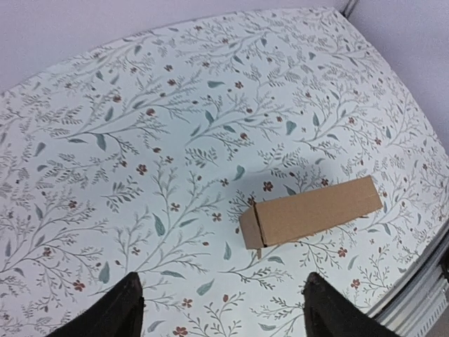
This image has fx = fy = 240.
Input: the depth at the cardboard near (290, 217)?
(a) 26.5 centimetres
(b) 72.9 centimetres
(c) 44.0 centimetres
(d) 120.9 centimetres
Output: a
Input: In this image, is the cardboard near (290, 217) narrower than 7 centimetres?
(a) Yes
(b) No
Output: a
